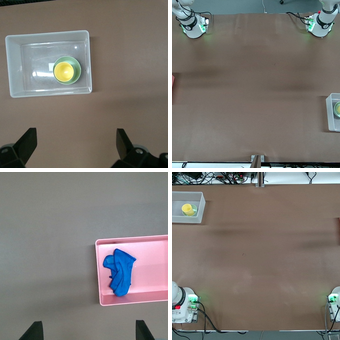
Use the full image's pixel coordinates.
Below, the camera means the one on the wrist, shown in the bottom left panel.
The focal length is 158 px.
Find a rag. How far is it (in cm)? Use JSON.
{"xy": [119, 271], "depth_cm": 63.7}
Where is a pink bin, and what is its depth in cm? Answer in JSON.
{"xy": [155, 265], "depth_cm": 66.2}
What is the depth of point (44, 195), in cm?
62.0
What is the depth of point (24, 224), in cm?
63.0
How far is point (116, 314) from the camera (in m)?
0.678
